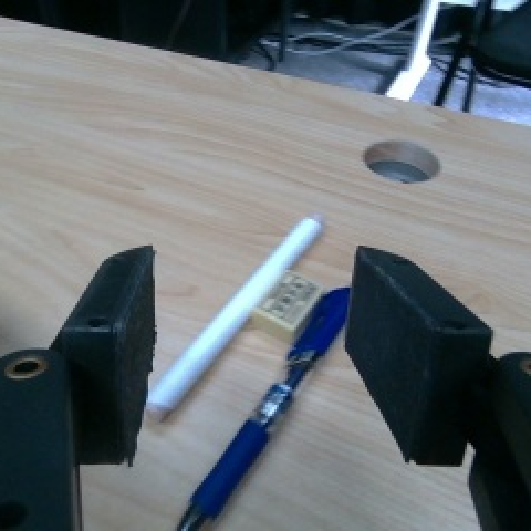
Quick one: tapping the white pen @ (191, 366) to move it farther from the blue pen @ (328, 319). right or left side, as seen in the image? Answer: right
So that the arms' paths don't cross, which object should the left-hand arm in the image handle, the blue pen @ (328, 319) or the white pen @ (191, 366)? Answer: the white pen
